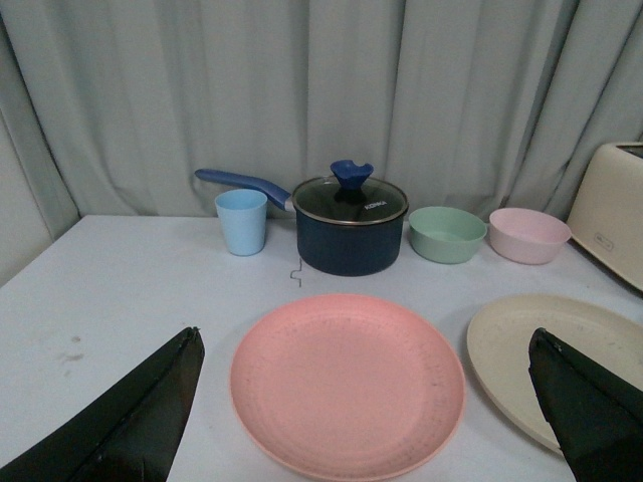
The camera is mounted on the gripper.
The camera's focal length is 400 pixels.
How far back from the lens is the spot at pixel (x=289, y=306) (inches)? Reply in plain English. The spot at pixel (x=289, y=306) sits 18.6 in from the camera.
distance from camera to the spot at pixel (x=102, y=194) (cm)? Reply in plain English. From the lens, the spot at pixel (x=102, y=194) is about 68.4 cm away.
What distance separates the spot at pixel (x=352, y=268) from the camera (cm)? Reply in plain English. Looking through the camera, the spot at pixel (x=352, y=268) is about 56.7 cm away.
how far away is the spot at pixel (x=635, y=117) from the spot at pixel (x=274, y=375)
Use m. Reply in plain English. A straight line from the spot at pixel (x=274, y=375) to the spot at pixel (x=635, y=117) would be 0.636 m long.
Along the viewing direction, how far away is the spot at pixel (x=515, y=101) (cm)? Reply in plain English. The depth of the spot at pixel (x=515, y=101) is 58.2 cm.
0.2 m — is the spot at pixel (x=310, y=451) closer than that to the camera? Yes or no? no
